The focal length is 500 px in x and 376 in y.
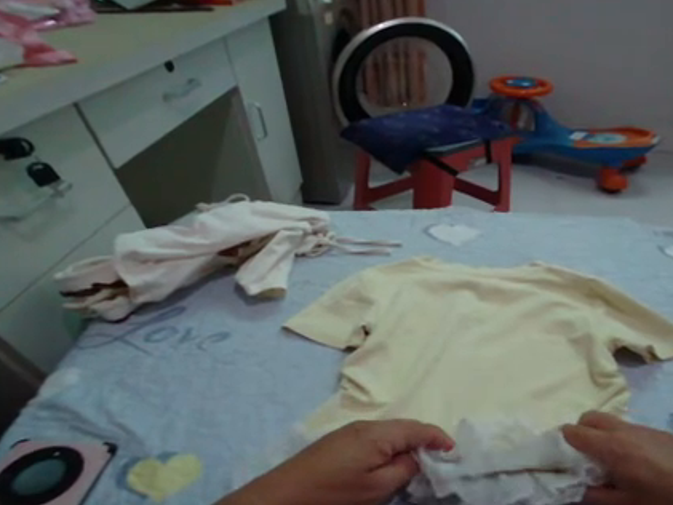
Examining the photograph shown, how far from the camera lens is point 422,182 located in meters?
1.157

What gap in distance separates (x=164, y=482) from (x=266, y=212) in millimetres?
404

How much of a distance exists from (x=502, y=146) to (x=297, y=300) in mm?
974

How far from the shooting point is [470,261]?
62.5 cm

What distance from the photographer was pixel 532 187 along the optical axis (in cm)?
181.4

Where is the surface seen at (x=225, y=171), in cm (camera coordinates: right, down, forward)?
(-25.9, -26.2, 134.0)

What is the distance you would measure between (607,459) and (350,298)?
34.7 centimetres

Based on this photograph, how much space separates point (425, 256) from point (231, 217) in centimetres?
24.3

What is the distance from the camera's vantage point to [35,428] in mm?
457

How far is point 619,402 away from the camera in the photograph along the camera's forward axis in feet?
1.275

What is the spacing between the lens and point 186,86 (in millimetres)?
913

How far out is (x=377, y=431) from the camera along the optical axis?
311 mm

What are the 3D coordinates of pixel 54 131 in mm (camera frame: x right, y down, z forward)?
(-294, -170, 627)

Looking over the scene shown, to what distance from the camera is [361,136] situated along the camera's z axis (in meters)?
1.240

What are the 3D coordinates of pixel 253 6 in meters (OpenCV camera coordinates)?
(-0.155, -0.672, 1.153)

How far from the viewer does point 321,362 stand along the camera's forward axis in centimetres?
49.1
